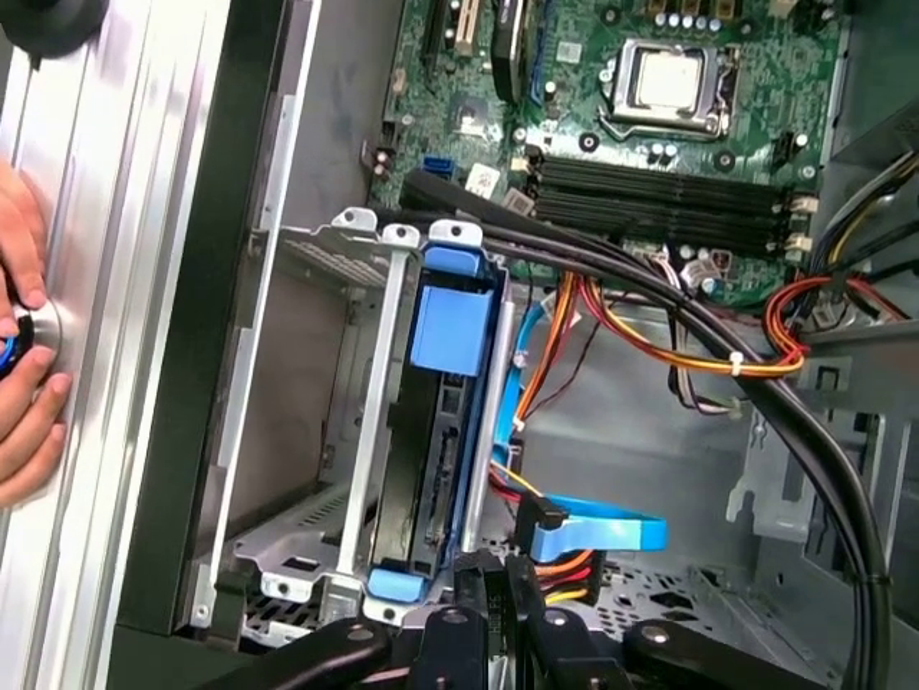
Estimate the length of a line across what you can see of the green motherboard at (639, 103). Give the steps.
Real size ≈ 24.8 cm
Opposite edges: (386, 103), (829, 103)
Size in the image = 829 − 386 = 443 px
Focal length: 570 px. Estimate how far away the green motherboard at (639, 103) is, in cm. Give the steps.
Distance from the camera = focal length × real size / size in the image = 570 × 24.8 / 443 = 31.9 cm
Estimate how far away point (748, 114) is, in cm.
31.3
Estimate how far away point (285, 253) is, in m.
0.241
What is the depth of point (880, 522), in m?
0.208
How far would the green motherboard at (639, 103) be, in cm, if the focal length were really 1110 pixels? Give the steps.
Distance from the camera = focal length × real size / size in the image = 1110 × 24.8 / 443 = 62.1 cm
